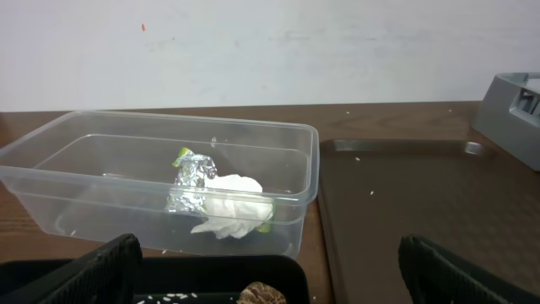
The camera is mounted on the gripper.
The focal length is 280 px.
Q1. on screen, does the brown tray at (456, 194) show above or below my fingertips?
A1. Above.

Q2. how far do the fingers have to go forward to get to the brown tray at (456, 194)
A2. 0.229 m.

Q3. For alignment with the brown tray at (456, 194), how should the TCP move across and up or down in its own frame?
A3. Right 0.246 m / down 0.137 m.

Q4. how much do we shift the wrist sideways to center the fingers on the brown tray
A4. Right 0.246 m.

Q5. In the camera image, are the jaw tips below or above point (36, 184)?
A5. Below.

